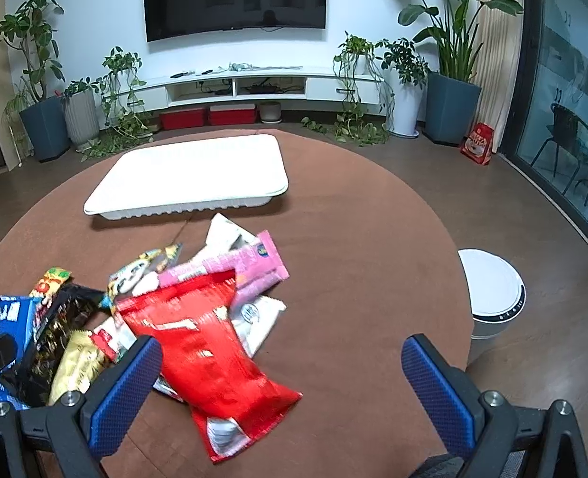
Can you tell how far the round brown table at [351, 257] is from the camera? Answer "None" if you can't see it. ~0.283 metres.
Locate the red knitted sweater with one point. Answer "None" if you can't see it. None
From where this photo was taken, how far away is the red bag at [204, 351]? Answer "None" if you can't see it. ~0.136 metres.
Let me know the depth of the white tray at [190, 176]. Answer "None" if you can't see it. ~0.396 metres.
